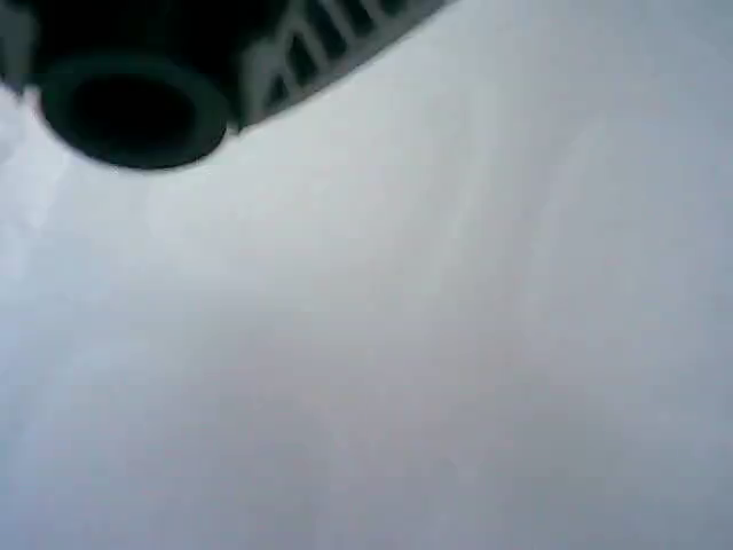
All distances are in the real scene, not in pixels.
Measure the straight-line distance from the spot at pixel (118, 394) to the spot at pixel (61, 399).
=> 0.023 m
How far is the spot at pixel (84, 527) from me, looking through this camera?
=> 0.209 m
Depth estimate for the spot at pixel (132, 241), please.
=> 0.213 m
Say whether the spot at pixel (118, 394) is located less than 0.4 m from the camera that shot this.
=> yes
